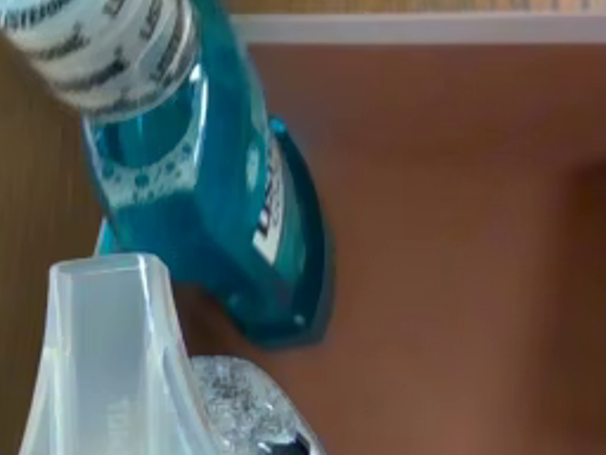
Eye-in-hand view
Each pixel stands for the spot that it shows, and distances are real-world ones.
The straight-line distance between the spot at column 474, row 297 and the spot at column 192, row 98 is 15.2 cm.
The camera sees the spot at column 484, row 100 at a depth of 23.6 cm.
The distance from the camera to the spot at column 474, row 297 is 26.9 cm.
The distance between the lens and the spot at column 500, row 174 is 27.3 cm.
